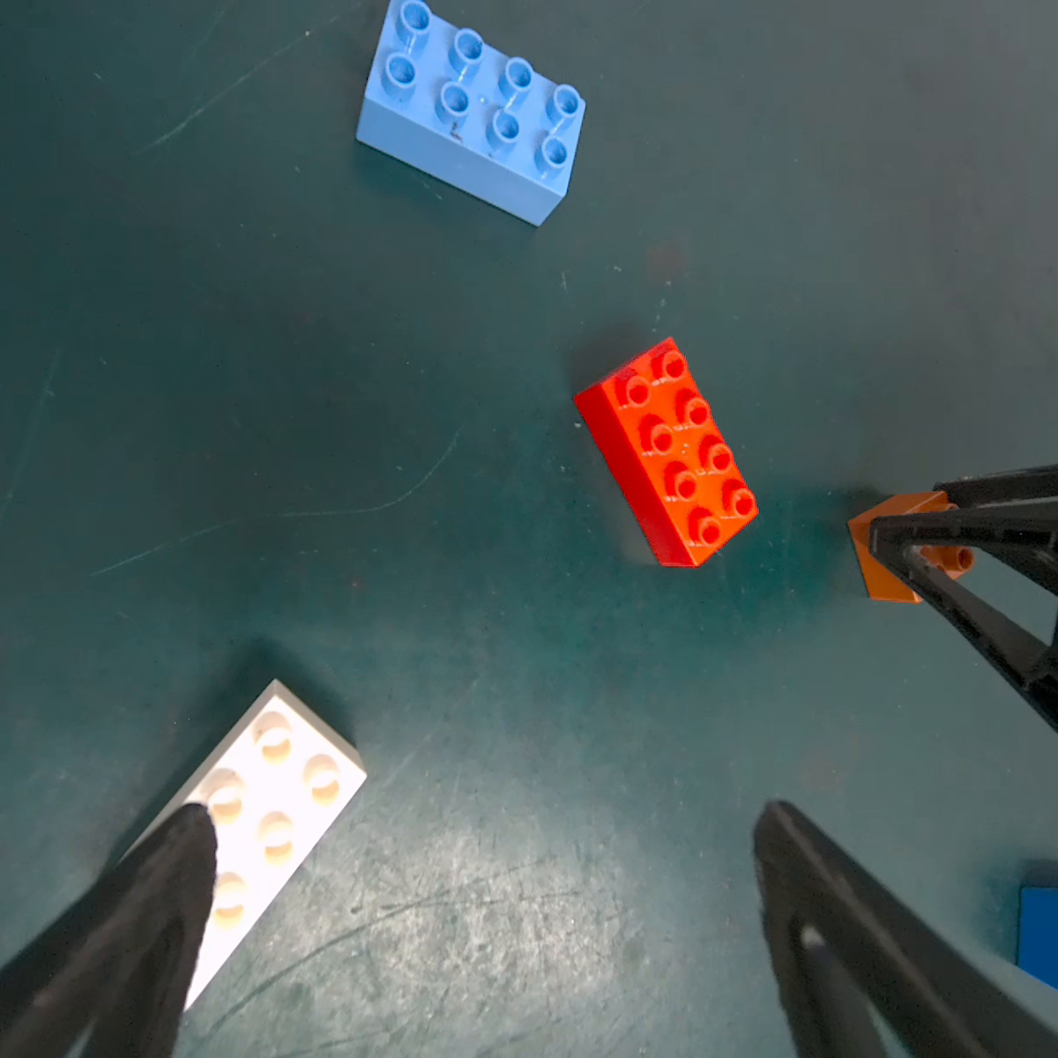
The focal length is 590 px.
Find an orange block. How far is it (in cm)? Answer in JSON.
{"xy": [953, 560], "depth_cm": 21.4}
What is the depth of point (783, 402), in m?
0.226
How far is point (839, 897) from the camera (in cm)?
7.5
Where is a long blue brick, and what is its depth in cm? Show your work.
Location: (465, 115)
Endpoints: (374, 63), (574, 159)
Size in pixels = sqrt((574 - 374)^2 + (159 - 63)^2) = 222 px
True size ≈ 6.1 cm
Depth = focal length * true size / size in pixels = 590 * 6.1 / 222 = 16.2 cm
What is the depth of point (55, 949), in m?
0.065
